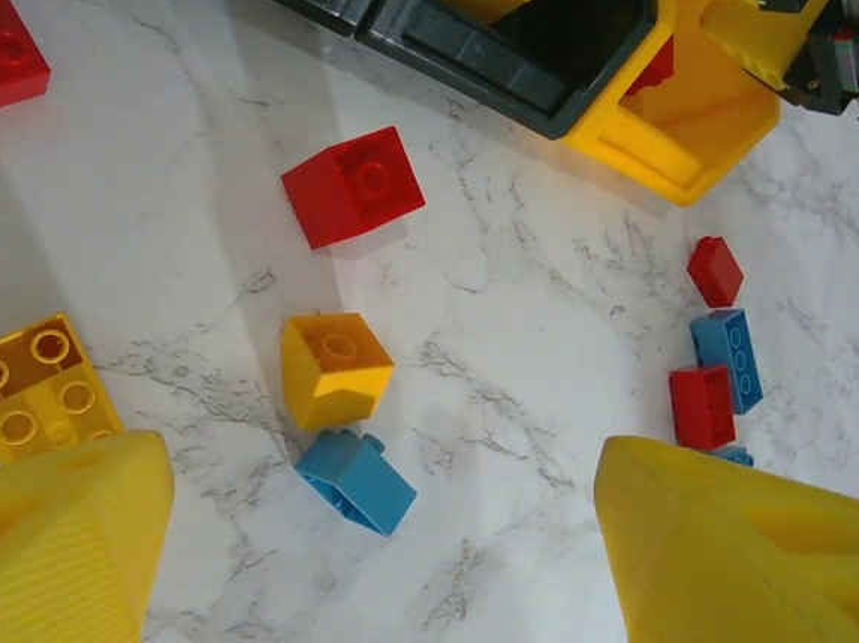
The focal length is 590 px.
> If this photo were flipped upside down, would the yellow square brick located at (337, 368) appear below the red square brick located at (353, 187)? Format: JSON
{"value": "no"}
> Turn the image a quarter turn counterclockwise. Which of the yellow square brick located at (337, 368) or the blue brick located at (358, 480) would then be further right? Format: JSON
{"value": "the blue brick"}
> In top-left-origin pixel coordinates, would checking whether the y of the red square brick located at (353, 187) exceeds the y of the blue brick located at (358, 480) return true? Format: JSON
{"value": "no"}
